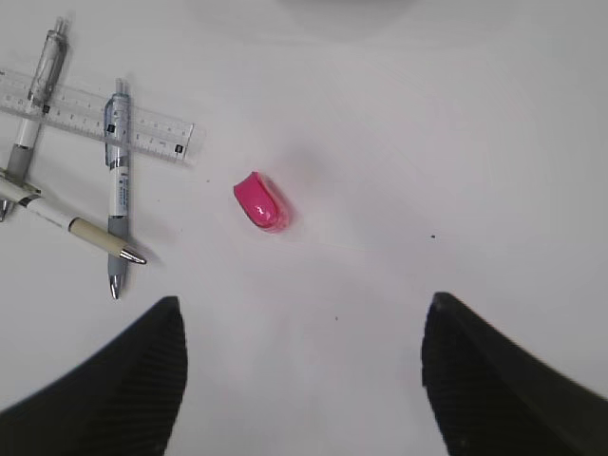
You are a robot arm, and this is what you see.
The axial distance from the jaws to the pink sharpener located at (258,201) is 15 centimetres.
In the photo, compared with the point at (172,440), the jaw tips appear higher.
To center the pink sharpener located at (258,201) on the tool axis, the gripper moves 2 centimetres left and 4 centimetres down.
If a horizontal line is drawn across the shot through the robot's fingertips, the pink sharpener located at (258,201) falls above it.
